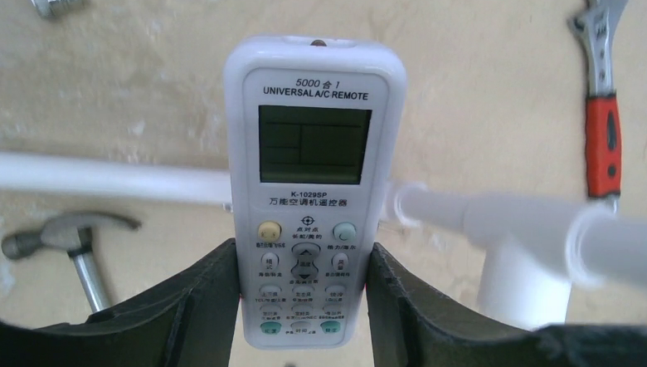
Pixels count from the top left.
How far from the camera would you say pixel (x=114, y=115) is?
I'd say 10.2 in.
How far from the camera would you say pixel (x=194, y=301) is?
I'd say 3.4 in.
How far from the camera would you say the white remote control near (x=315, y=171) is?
I'd say 4.2 in.
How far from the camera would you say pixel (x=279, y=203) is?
I'd say 4.4 in.
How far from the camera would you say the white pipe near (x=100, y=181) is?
I'd say 9.4 in.
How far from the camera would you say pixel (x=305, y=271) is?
I'd say 5.0 in.
